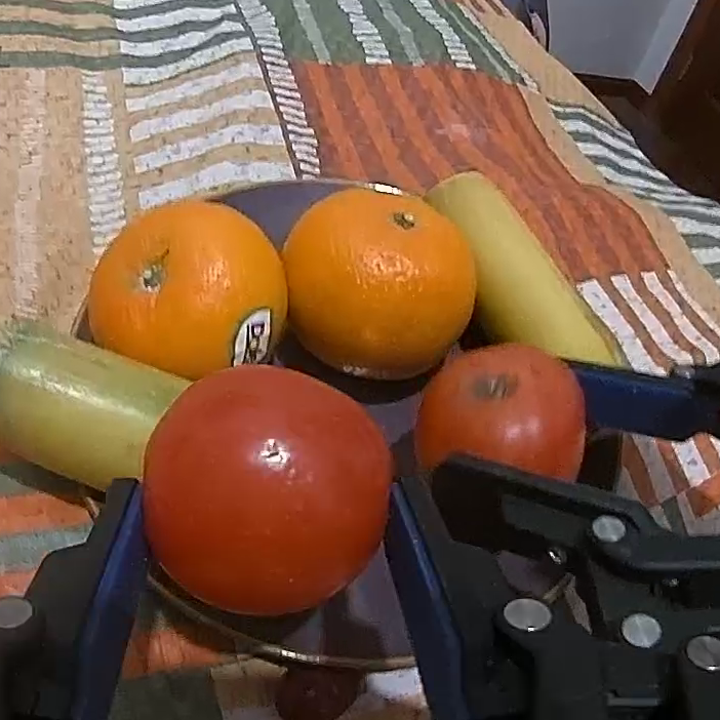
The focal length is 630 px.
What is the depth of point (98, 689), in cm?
7.1
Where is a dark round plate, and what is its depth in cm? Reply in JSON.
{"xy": [358, 628], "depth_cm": 16.2}
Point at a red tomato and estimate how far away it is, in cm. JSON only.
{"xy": [267, 470], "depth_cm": 10.0}
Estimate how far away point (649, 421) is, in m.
0.16
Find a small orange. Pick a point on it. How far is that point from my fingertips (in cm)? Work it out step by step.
Where the fingertips would meet: pixel (272, 498), depth ≈ 13.1 cm
Small orange: pixel (187, 294), depth ≈ 17.6 cm
Ahead = object depth − fingertip depth = 17.6 − 13.1 = 4.5 cm
Right of the fingertips ≈ -2.4 cm
Down from the fingertips ≈ -4.6 cm
Total distance = √(ahead² + right² + down²) = √(4.5² + (-2.4)² + (-4.6)²) = 6.9 cm
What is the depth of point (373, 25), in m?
0.38
